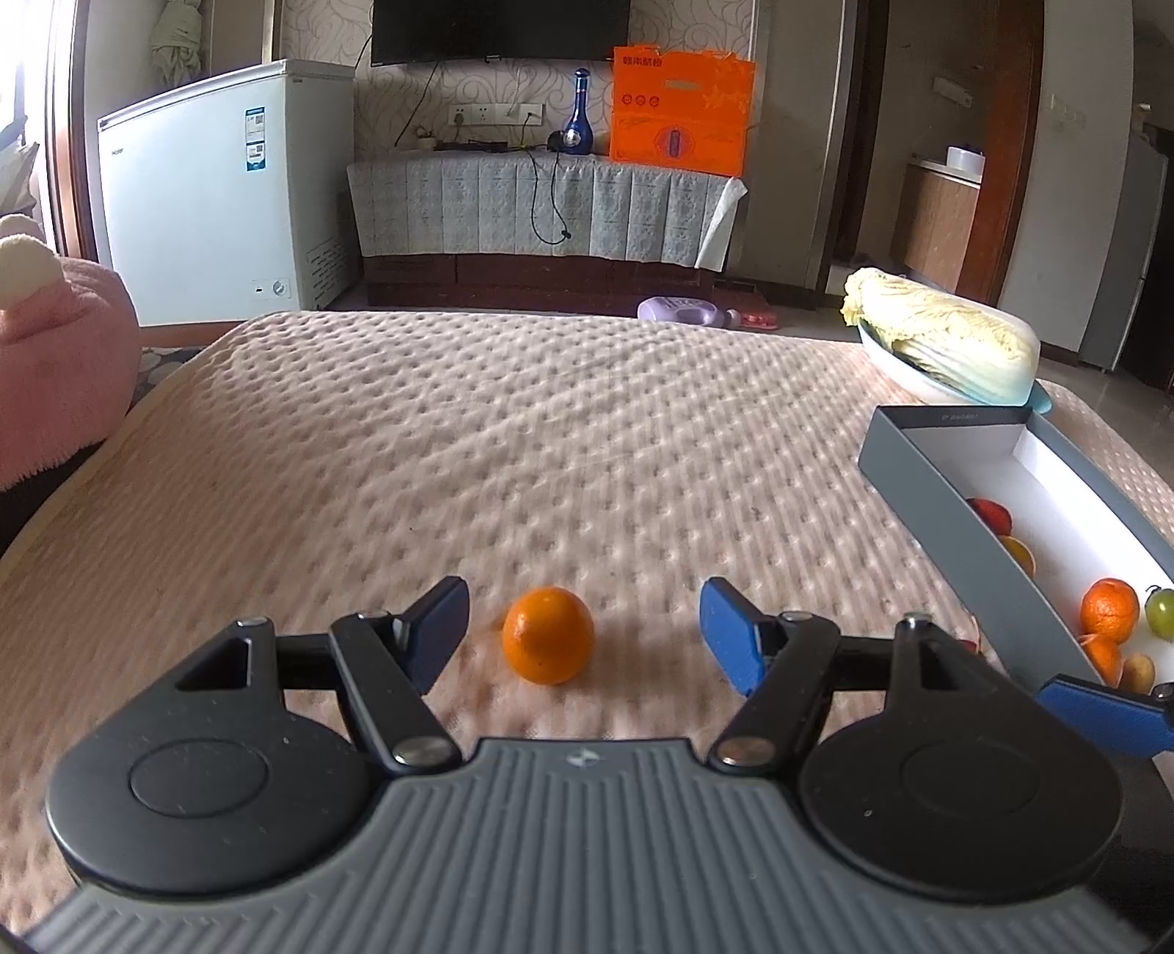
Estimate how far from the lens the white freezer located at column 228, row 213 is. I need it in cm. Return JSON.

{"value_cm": 129.3}

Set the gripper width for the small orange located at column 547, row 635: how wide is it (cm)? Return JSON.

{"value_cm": 3.2}

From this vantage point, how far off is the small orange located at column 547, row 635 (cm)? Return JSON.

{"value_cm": 17.4}

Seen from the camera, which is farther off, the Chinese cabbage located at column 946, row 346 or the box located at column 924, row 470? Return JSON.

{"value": "Chinese cabbage"}

